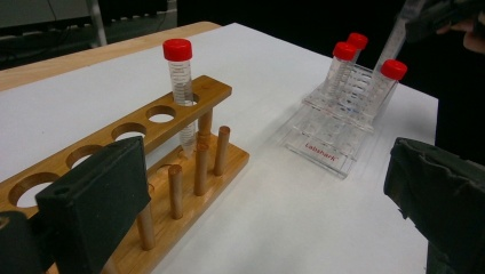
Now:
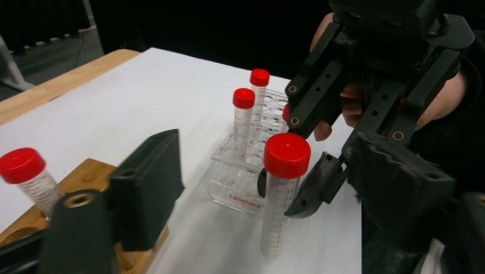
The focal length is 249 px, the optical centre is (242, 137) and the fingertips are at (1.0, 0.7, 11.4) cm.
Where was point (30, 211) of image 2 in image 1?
[166, 96]
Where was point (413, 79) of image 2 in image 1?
out of view
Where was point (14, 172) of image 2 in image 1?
[172, 50]
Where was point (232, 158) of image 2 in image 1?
[322, 104]
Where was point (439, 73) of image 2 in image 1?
out of view
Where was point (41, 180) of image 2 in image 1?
[187, 67]
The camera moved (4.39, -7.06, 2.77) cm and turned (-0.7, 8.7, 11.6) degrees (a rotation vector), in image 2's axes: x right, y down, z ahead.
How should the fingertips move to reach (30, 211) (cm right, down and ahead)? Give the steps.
Same point in image 1: (166, 96)
Lens distortion: small
Corrected for the turn = (166, 96) rotated by (0.7, -8.7, -11.6) degrees = (115, 111)
Disparity in y = 111 - 211 = -100 px
Pixels from centre = 111 - 137 = -26 px
Depth = (focal length * move down - pixels from centre * move ahead) / disparity = (249 * (-7.06) - (-26) * 2.77) / (-100) = (-1757.94 - (-72.02)) / (-100) = -1685.92 / (-100) = 16.9 cm
Right of the camera = (x - centre x) * depth / focal length = (30 - 242) * 16.9 / 249 = -14.4 cm
Down from the camera = (y - centre y) * depth / focal length = (211 - 137) * 16.9 / 249 = 5.0 cm
Offset = (right, down, depth) - fingertips = (-14.4, 5.0, 16.9) - (1.0, 0.7, 11.4) = (-15.4, 4.3, 5.5) cm
Between the fingers? no
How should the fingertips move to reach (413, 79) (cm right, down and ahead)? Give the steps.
Same point in image 1: out of view, so can't triangulate
Depth ~ 13.1 cm
Right of the camera = (x - centre x) * depth / focal length = (413 - 242) * 13.1 / 249 = 9.0 cm
Down from the camera = (y - centre y) * depth / focal length = (79 - 137) * 13.1 / 249 = -3.1 cm
Offset = (right, down, depth) - fingertips = (9.0, -3.1, 13.1) - (1.0, 0.7, 11.4) = (8.0, -3.8, 1.7) cm
Between the fingers? no
